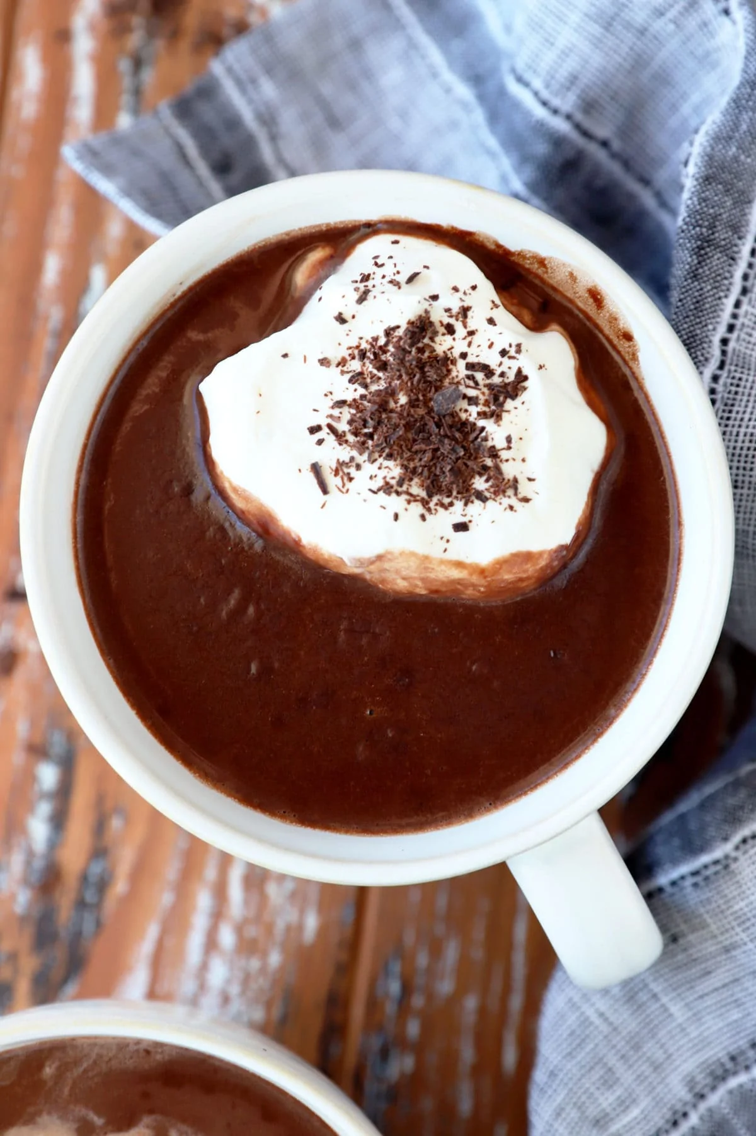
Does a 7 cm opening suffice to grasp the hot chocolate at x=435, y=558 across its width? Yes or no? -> No
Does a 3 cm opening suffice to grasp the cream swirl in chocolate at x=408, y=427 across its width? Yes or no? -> No
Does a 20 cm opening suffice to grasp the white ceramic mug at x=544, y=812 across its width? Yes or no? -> Yes
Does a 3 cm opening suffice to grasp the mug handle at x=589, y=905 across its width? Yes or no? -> Yes
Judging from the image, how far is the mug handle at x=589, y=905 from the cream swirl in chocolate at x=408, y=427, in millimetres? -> Around 72 mm.
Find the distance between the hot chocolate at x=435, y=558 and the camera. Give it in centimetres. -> That's 22.0 cm.
